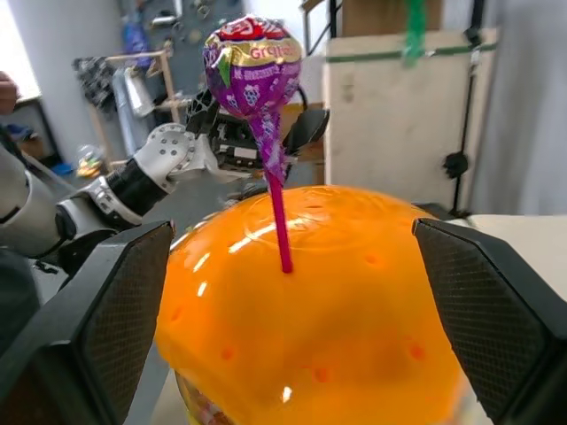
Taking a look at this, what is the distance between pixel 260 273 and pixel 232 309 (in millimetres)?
17

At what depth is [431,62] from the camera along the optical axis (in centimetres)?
90.1

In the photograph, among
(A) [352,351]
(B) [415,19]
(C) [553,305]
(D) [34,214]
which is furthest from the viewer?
(B) [415,19]

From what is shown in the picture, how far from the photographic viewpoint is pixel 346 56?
0.913 meters

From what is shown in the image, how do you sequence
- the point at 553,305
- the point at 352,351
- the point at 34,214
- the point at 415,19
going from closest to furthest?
the point at 553,305, the point at 352,351, the point at 34,214, the point at 415,19

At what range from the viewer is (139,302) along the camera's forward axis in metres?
0.076

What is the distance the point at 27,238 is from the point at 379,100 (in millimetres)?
882

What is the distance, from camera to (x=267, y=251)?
142 mm

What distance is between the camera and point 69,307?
60mm

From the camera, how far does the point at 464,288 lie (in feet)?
0.258

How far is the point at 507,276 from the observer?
66 millimetres

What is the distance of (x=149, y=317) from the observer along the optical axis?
81 mm

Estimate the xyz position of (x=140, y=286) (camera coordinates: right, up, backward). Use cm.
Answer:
(-3.1, -1.7, -7.7)

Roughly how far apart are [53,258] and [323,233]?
30.8 centimetres

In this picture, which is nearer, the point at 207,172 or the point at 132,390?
the point at 132,390

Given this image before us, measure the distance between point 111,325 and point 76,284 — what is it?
1.0 centimetres

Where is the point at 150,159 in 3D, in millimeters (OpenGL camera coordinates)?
(-128, 52, -350)

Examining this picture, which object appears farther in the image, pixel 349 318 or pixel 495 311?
pixel 349 318

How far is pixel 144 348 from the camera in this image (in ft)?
0.253

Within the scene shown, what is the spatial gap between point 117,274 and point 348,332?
77 millimetres

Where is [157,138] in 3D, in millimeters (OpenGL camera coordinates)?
(-122, 74, -353)

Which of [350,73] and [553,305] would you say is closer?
[553,305]

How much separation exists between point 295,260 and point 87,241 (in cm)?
29.0
